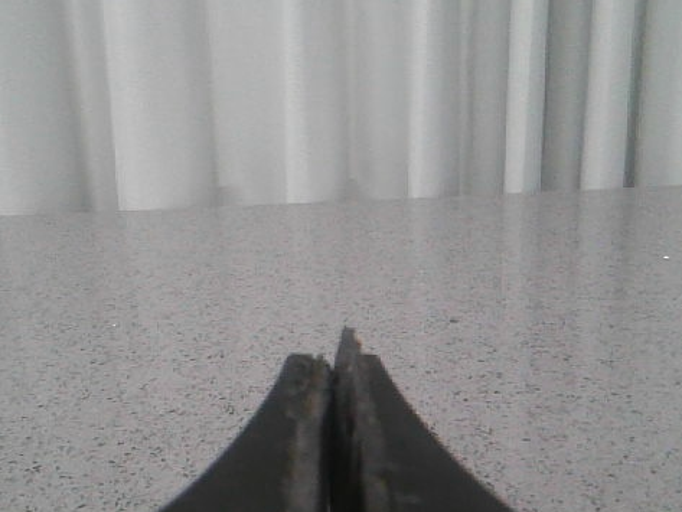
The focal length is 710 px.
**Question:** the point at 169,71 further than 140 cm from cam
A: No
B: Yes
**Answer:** A

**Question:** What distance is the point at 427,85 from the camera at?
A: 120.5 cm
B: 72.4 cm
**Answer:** B

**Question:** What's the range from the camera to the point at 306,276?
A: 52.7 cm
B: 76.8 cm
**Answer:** A

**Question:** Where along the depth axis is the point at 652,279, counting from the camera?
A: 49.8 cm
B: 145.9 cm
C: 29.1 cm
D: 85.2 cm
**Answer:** A

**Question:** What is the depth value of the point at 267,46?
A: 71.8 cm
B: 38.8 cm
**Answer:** A

